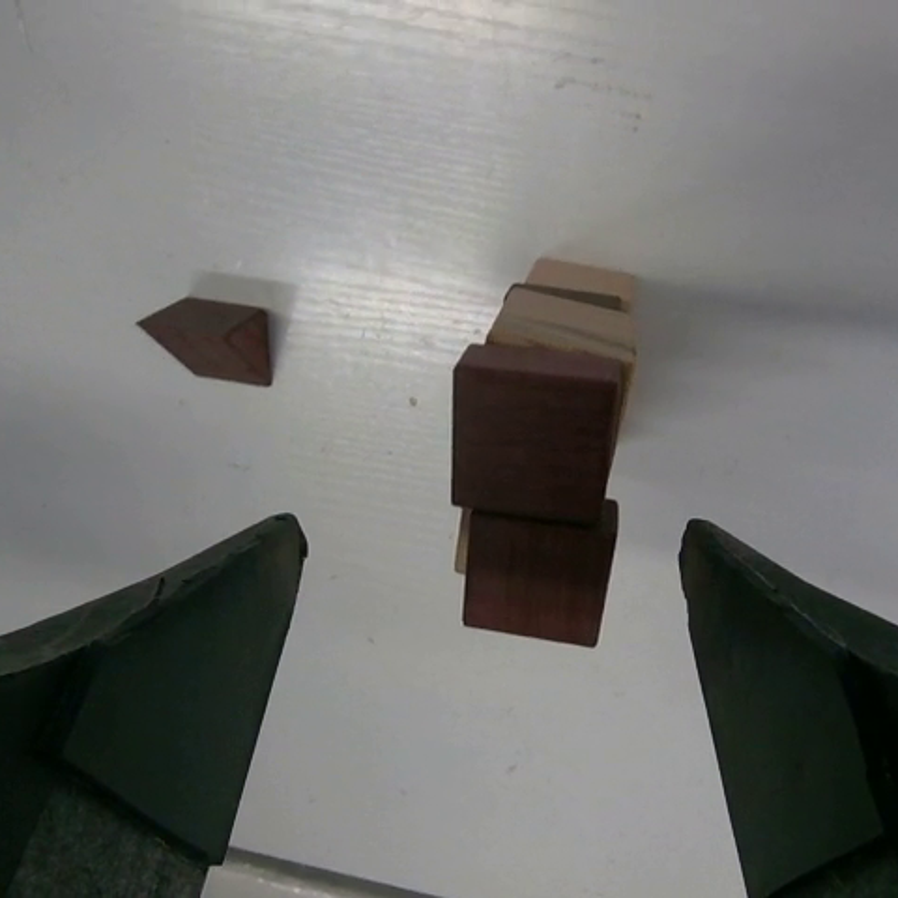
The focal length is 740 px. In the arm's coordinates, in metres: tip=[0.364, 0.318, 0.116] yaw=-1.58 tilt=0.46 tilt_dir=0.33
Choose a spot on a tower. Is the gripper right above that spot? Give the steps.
Tower: at (537, 440)
Spot straight below the gripper: (488, 536)
Error right in the image ≈ 0.011 m
Error up in the image ≈ 0.024 m
Image right, in the arm's axes = (cos(yaw), sin(yaw)) = (cos(-1.58), sin(-1.58)) = (-0.009, -1.000)
Image up, in the arm's axes = (-sin(yaw), cos(yaw)) = (1.000, -0.009)
Move = error right * image right + error up * image up = 0.011 * (-0.009, -1.000) + 0.024 * (1.000, -0.009) = (0.024, -0.011) m
New position = tip + move = (0.364, 0.318) + (0.024, -0.011) = (0.388, 0.307) m
Distance to move = sqrt(0.024^2 + (-0.011)^2) = 0.026 m
Lined up (within 0.02 m)? 0.026 >= 0.02, so no
